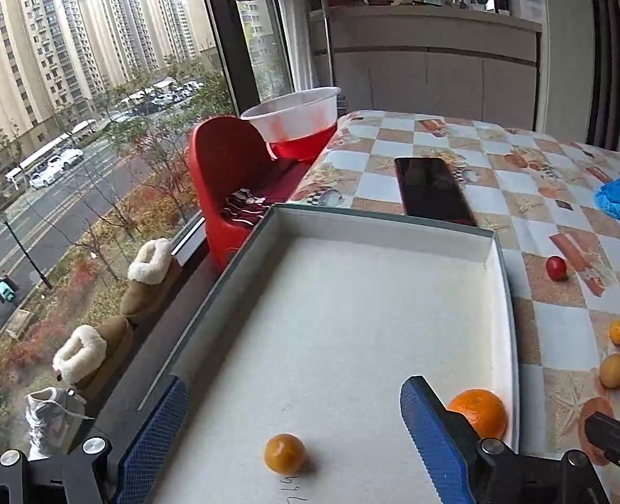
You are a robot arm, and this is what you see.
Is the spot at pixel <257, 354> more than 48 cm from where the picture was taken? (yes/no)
No.
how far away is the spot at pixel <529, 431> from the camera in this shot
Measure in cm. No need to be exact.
Roughly 15 cm.
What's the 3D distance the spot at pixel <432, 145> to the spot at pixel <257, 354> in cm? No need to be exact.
Roughly 45 cm.
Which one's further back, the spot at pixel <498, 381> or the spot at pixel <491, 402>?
The spot at pixel <498, 381>.
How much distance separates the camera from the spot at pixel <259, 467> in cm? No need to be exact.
Roughly 16 cm.
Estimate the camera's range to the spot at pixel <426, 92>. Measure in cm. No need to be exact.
Roughly 143 cm.
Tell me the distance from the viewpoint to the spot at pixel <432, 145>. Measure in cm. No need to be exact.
Roughly 50 cm.
